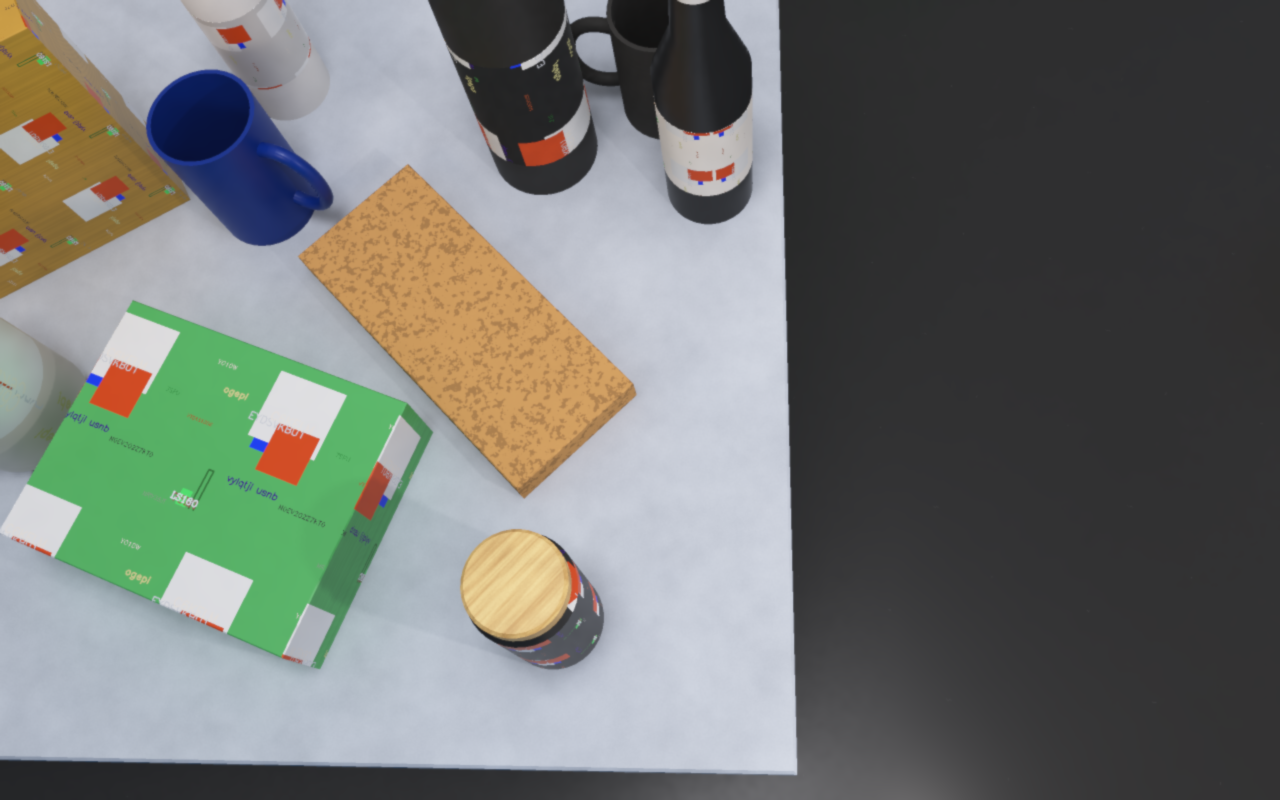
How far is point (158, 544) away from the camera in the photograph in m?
0.684

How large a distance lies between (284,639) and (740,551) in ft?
0.911

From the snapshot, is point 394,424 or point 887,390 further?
point 887,390

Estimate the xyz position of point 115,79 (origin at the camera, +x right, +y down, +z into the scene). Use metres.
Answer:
(-0.406, -0.248, 0.879)

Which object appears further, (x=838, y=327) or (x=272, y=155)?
(x=838, y=327)

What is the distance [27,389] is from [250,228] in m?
0.178

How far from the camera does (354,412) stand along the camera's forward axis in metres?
0.700

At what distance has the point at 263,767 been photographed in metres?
1.343

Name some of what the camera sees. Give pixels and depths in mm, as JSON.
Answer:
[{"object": "jar", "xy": [531, 599], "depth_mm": 578}, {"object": "mug", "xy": [243, 170], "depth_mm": 734}]

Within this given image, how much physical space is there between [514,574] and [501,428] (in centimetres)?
16.3

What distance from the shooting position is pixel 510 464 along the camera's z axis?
0.719m

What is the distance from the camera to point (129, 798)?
1.346 m

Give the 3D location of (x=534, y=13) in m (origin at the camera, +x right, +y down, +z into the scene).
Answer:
(-0.059, -0.217, 0.638)

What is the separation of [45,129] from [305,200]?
16.4cm

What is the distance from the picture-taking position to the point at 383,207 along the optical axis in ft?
2.592

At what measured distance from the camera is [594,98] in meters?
0.831

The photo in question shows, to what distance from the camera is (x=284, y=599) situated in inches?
26.20

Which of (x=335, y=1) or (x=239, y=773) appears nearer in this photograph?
(x=335, y=1)
